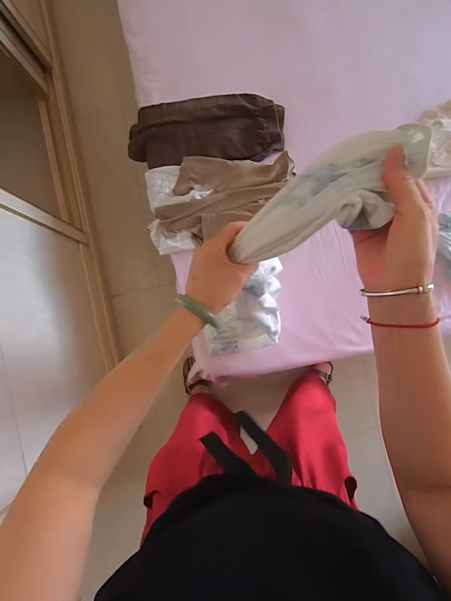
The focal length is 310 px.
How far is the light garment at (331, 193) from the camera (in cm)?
30.5
